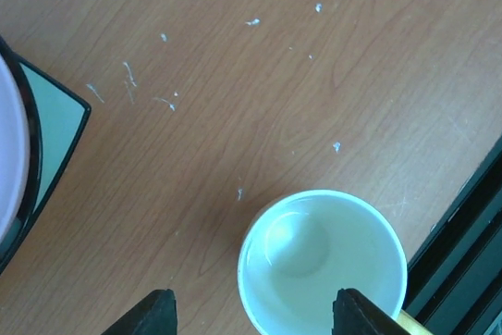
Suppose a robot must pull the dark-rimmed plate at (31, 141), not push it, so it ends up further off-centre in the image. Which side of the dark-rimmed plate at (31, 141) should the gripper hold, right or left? left
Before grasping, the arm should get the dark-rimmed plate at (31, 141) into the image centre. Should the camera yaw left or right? left
